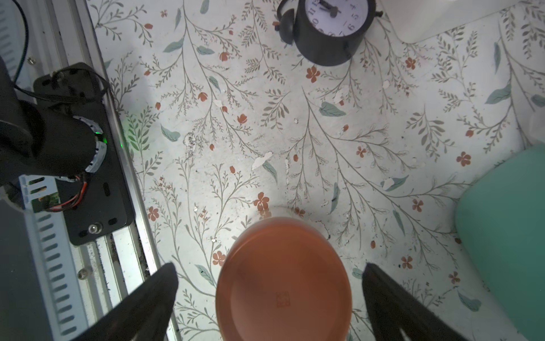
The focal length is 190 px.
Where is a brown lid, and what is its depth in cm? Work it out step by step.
Location: (284, 295)
Endpoints: (218, 279), (348, 279)
Size in the image = 348 − 218 = 130 px
Real size ≈ 7.7 cm
Depth = focal length × real size ÷ size in the image = 190 × 7.7 ÷ 130 = 11.3 cm
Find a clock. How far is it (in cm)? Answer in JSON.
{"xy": [326, 27], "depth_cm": 21.3}
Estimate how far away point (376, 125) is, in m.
0.237
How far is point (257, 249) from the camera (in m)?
0.115
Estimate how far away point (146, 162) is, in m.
0.235
